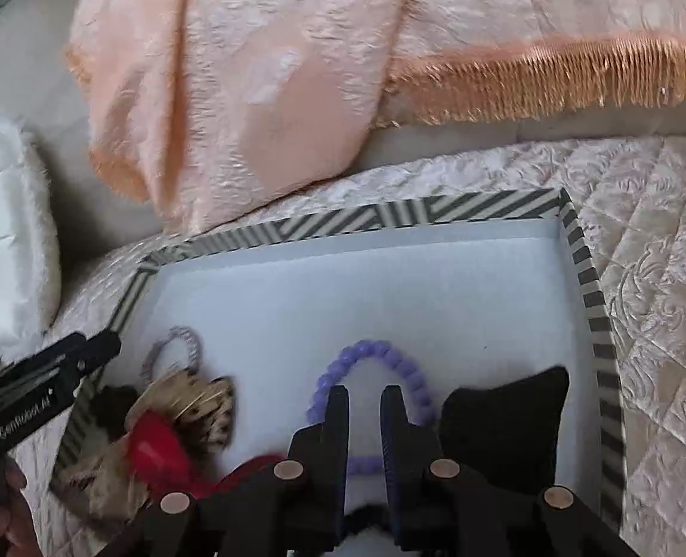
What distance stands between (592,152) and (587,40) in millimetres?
94

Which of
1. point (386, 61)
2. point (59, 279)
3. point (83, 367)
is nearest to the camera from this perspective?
point (83, 367)

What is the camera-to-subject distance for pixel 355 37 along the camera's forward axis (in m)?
0.210

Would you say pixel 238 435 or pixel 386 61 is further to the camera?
pixel 386 61

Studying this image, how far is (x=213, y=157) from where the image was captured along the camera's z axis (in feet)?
1.025

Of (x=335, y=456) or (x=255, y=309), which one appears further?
(x=255, y=309)

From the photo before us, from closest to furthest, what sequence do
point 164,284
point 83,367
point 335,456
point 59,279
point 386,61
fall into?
point 335,456, point 83,367, point 386,61, point 164,284, point 59,279

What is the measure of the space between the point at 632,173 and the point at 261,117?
290 millimetres

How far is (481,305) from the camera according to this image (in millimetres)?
185

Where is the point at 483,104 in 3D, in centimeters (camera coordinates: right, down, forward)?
(10.0, -12.9, 23.4)

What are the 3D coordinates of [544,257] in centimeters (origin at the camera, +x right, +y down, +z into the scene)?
(11.4, -1.4, 18.7)

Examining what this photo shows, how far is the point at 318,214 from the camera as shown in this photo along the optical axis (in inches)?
9.11

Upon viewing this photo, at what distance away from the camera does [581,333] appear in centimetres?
14.3

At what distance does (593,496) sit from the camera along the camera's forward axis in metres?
0.096

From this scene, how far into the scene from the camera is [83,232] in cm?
49.2

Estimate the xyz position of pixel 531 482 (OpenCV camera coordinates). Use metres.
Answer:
(0.063, 0.068, 0.097)

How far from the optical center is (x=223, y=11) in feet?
0.770

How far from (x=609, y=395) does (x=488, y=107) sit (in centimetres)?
21.3

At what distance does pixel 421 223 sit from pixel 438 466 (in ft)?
0.534

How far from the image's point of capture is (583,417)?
124mm

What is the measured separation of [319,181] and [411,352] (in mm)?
206

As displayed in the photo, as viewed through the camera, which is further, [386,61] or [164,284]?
[164,284]

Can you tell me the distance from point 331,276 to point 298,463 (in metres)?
0.171
